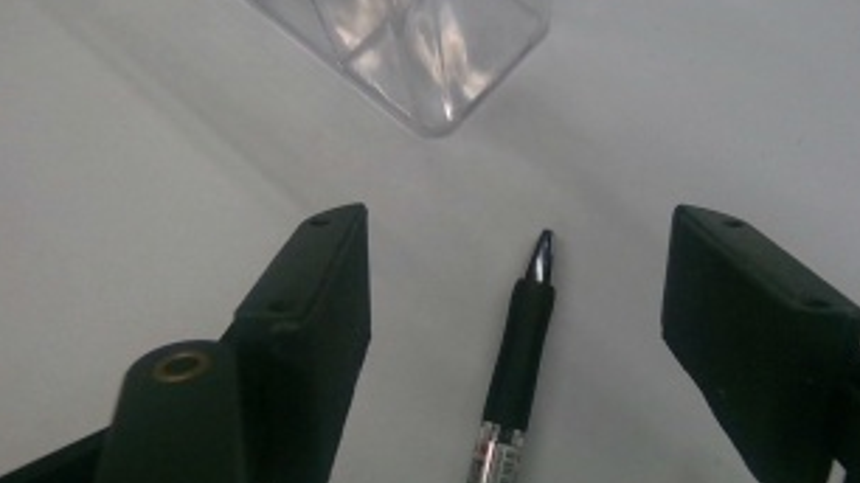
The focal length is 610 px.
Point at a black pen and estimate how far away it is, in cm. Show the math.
Location: (515, 369)
Edge pixels: (490, 385), (533, 396)
Size in the image = sqrt((533 - 490)^2 + (396 - 385)^2) = 44 px
Physical size ≈ 1.1 cm
Distance from the camera = focal length * physical size / size in the image = 610 * 1.1 / 44 = 15.2 cm
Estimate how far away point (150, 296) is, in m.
0.18
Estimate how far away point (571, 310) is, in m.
0.17
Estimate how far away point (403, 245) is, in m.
0.18
